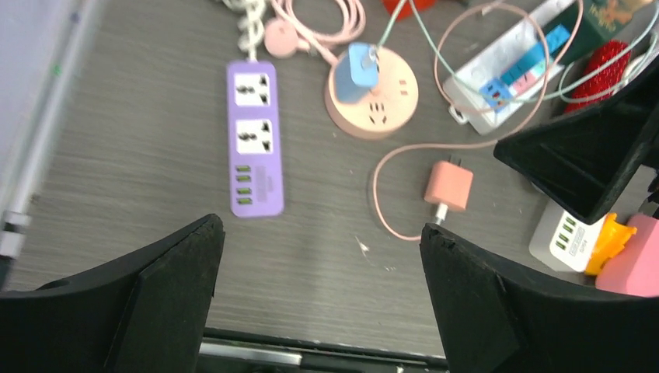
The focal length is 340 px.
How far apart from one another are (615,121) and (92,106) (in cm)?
42.4

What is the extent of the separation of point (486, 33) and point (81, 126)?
0.486 meters

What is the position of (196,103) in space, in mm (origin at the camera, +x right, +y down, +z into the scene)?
(-142, -89, 356)

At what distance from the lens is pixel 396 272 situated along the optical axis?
1.183ft

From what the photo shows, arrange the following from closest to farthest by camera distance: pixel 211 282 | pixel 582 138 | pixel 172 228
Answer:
pixel 211 282 < pixel 582 138 < pixel 172 228

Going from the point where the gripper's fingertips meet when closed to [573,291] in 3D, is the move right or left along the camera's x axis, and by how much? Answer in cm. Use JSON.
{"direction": "right", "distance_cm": 5.6}

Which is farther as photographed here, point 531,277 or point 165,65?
point 165,65

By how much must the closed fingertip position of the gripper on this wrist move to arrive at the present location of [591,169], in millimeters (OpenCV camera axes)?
(148, -28, 35)

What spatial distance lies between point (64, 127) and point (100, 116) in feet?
0.112

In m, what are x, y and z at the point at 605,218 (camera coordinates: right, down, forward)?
(0.319, 0.036, 0.383)

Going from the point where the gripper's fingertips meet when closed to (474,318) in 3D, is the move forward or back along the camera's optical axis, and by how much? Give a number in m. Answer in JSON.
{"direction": "back", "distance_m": 0.054}

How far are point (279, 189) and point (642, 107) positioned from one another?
0.260 m

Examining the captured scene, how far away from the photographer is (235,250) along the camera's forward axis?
337mm

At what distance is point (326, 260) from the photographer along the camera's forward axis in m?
0.350

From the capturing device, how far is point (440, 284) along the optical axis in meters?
0.122

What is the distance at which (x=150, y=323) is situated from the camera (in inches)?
3.36

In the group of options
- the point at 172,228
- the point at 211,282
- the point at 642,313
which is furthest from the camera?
the point at 172,228

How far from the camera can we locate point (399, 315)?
35.3cm

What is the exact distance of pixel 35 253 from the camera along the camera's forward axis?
30.7 centimetres

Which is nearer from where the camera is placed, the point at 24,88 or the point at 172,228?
the point at 172,228

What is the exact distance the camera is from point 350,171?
0.372 m

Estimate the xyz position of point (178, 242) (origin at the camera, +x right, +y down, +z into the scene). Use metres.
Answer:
(-0.049, 0.018, 0.108)

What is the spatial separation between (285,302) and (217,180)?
142 mm

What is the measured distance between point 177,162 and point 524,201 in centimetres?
39.6

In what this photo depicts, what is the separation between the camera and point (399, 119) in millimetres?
360

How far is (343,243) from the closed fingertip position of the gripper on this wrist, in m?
0.212

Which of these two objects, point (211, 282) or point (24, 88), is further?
point (24, 88)
